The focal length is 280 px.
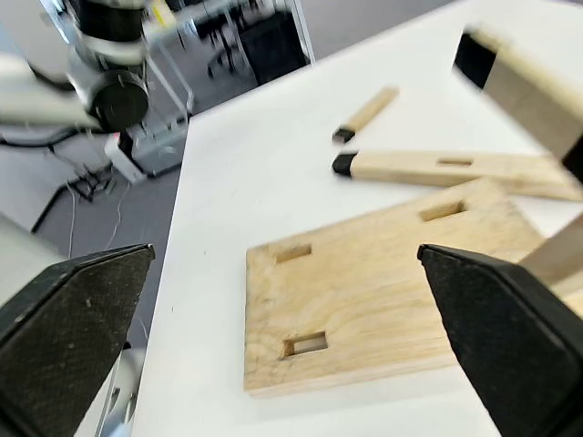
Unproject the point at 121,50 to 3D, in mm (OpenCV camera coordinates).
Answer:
(-170, -190, 283)

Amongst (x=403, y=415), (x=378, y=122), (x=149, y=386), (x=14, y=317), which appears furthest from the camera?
(x=378, y=122)

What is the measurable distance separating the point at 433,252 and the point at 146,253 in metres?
0.093

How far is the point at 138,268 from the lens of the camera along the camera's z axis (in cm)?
8.8

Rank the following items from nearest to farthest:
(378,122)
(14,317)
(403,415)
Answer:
(14,317), (403,415), (378,122)

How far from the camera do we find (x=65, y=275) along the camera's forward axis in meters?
0.063

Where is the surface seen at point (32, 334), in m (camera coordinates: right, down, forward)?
(-0.051, 0.020, 0.055)

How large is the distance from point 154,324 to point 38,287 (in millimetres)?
269

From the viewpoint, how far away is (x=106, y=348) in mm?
75

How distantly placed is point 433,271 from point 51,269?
0.106 metres

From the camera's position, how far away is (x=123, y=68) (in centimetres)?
29.3

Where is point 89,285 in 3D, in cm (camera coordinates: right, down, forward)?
(-4.8, 1.2, 6.8)

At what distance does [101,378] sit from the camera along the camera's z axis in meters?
0.073

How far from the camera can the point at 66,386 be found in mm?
63

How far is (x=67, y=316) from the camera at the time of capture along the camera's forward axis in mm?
62

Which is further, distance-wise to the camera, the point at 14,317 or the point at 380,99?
the point at 380,99

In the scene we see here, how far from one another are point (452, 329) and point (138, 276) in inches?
3.81

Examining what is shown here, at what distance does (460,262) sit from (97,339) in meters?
0.096

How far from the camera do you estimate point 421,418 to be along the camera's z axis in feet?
0.553

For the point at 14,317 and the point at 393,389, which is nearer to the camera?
the point at 14,317

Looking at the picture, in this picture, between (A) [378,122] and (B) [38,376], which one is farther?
(A) [378,122]

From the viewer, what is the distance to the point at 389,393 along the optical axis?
181 millimetres

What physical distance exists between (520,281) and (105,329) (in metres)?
0.101
